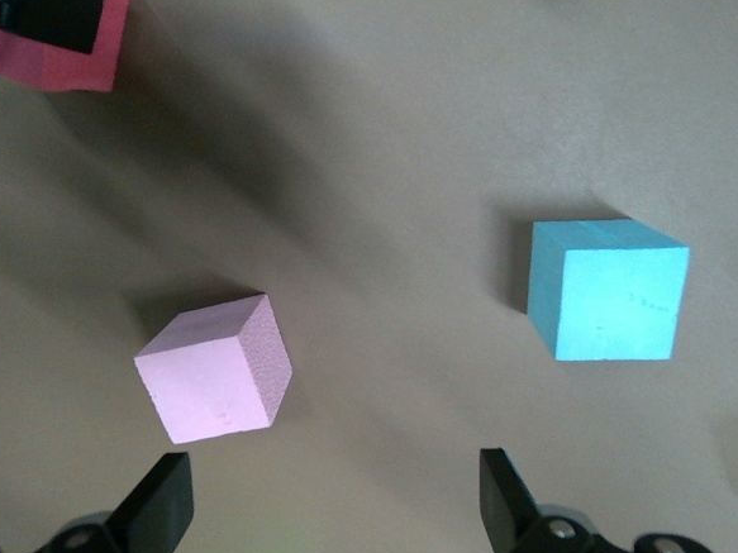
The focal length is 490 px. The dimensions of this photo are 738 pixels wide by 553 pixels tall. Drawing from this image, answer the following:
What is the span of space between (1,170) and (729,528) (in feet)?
1.78

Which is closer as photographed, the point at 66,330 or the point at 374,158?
the point at 374,158

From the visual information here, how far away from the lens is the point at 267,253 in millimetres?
301

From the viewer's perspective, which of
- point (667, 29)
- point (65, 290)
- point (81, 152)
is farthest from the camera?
point (65, 290)

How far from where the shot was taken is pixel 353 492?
36.0 cm

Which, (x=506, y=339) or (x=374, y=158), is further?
(x=506, y=339)

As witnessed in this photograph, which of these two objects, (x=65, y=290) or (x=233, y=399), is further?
(x=65, y=290)

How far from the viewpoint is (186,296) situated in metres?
0.31

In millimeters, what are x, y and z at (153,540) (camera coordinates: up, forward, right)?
(-67, 122, -54)

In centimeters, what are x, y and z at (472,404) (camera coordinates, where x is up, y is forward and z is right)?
(-8.6, 32.8, 7.0)

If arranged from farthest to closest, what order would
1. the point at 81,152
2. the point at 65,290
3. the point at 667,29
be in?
the point at 65,290 > the point at 81,152 > the point at 667,29

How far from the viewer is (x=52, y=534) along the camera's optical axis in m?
0.39

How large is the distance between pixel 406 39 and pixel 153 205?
0.570ft

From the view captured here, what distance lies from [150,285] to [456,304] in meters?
0.19

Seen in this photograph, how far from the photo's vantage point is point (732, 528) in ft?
1.15

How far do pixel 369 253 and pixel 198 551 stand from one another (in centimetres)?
28.7

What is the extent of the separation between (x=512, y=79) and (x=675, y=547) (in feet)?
0.76

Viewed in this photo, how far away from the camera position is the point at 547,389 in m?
0.32

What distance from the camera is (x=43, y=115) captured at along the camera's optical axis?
27.7 cm

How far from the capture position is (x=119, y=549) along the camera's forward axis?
0.344 ft

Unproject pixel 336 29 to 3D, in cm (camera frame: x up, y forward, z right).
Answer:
(12.9, 25.6, -1.7)

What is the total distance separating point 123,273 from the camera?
12.18 inches

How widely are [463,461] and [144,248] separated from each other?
25.7cm
